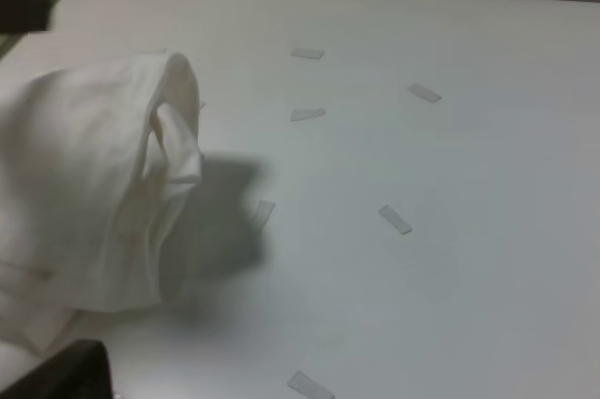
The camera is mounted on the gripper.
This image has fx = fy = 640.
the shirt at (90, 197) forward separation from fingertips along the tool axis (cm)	24.4
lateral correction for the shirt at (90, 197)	left
